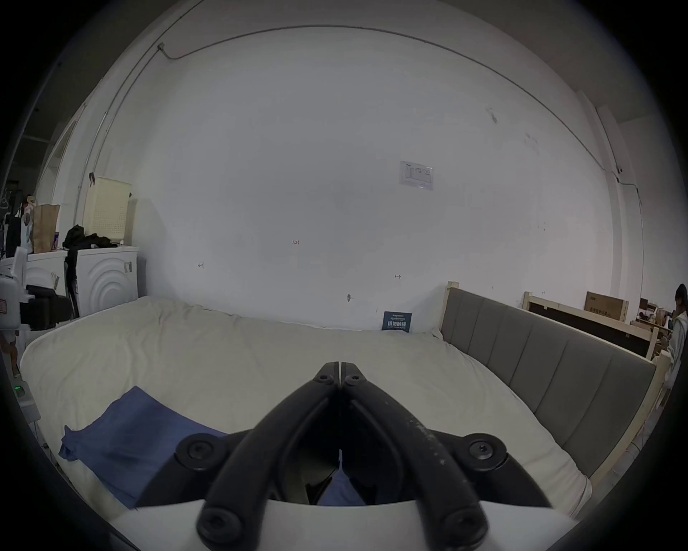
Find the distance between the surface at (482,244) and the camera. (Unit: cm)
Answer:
I'd say 116.5 centimeters.
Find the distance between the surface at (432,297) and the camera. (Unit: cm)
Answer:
I'd say 118.6 centimeters.
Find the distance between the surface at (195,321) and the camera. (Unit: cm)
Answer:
I'd say 84.0 centimeters.
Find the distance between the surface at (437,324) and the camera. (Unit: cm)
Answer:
I'd say 116.7 centimeters.
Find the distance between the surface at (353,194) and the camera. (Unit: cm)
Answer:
I'd say 110.8 centimeters.
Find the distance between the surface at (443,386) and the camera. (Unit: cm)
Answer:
I'd say 57.9 centimeters.
